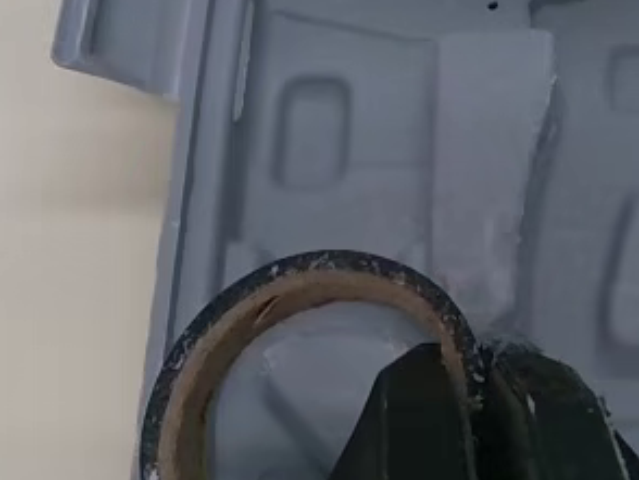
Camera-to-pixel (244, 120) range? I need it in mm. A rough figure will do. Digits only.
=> 156
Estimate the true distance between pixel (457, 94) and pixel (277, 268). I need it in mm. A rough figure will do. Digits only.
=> 64
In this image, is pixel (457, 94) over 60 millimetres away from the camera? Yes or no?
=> Yes
